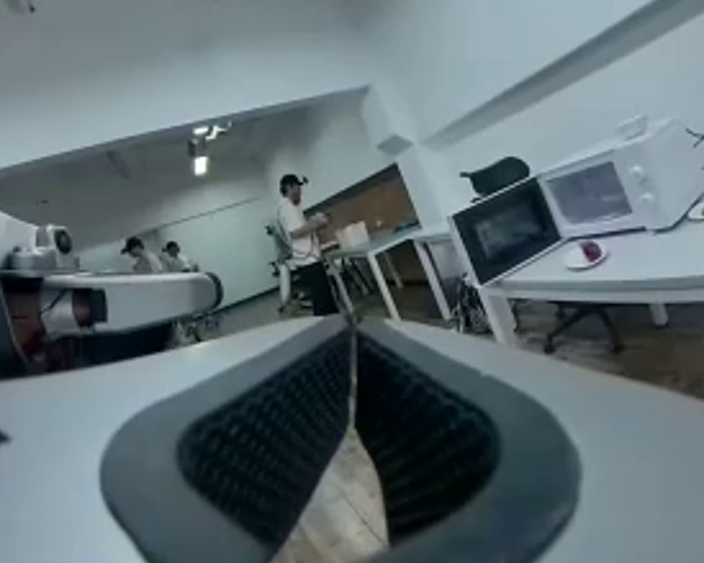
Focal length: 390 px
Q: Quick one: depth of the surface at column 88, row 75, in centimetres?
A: 229.7 cm
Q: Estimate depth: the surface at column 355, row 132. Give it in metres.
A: 4.093 m
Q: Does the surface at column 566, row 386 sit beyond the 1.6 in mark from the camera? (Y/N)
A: Y
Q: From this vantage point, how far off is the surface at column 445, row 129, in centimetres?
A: 296.4 cm
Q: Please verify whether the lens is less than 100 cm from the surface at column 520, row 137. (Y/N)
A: N
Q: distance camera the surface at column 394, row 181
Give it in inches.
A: 156.6 in
